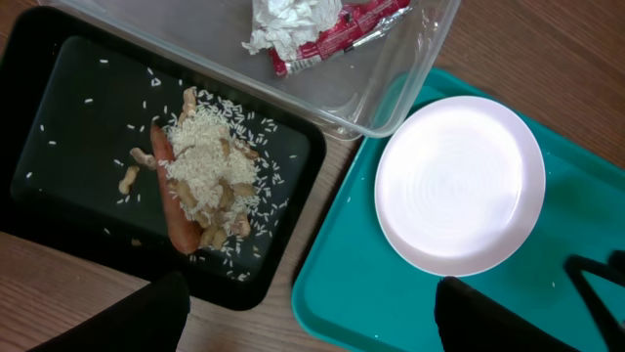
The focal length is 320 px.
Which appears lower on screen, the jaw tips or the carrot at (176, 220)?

The jaw tips.

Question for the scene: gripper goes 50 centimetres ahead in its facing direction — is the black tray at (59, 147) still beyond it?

No.

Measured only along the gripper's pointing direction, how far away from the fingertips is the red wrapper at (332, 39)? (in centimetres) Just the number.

24.3

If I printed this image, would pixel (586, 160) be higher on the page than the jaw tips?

Yes.

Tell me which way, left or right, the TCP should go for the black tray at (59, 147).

left

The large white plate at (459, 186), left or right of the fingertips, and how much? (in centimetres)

right 15.8

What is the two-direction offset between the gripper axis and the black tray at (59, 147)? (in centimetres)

left 23.9, down 3.2

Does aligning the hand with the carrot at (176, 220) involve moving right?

No.

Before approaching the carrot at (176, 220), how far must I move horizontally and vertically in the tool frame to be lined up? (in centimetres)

left 12.5, down 9.1

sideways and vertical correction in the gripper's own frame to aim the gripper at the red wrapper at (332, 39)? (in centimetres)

right 1.8, up 5.8

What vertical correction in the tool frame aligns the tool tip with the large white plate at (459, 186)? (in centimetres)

down 8.7

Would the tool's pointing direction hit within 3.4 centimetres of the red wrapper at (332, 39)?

No.

